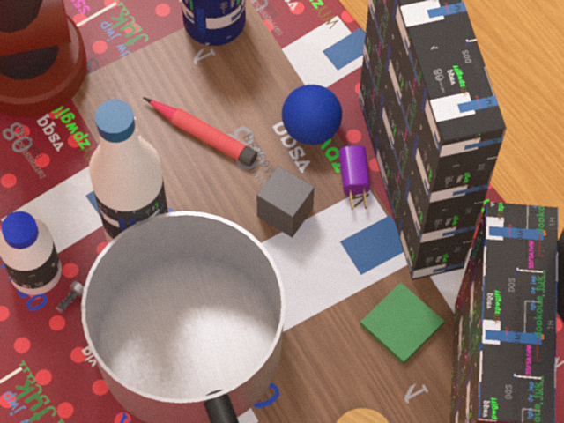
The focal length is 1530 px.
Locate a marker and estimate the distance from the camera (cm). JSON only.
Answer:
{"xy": [206, 133], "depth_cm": 143.2}

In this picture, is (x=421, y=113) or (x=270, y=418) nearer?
(x=421, y=113)

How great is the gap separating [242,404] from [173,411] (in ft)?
0.230

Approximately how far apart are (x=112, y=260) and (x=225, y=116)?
0.210 m

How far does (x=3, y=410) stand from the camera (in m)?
1.341

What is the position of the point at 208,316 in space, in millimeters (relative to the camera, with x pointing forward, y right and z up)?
(1371, -66, -94)

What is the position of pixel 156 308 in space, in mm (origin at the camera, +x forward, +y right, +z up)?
(1374, -113, -87)

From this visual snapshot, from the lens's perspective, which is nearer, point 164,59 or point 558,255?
point 558,255

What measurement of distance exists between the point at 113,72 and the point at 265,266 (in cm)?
28.2

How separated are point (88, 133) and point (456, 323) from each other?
0.392 m

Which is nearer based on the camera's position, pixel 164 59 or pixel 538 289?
pixel 538 289

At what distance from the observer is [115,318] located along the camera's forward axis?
1.370 metres

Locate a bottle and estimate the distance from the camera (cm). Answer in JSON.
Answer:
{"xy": [29, 253], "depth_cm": 131.4}

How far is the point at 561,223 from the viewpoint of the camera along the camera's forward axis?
2071mm

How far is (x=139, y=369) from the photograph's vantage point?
1351 mm

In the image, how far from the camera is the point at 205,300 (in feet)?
4.518

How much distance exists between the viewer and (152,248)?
4.462 ft

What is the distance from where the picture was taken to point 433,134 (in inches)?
45.71

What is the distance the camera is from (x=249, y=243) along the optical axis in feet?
4.314
